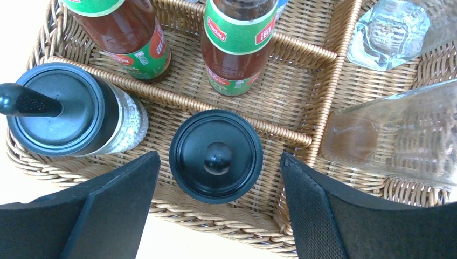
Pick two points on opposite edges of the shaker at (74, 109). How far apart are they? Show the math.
True size: about 5.8 cm
Edges: (74, 66), (74, 155)
Size in the image = 155 - 66 = 89 px
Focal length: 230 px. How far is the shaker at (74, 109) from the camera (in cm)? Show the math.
Distance from the camera = focal length * true size / size in the image = 230 * 5.8 / 89 = 15.0 cm
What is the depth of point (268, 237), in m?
0.204
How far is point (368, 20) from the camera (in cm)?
23.8
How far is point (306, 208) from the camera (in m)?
0.099
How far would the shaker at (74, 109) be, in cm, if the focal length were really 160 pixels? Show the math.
Distance from the camera = focal length * true size / size in the image = 160 * 5.8 / 89 = 10.4 cm
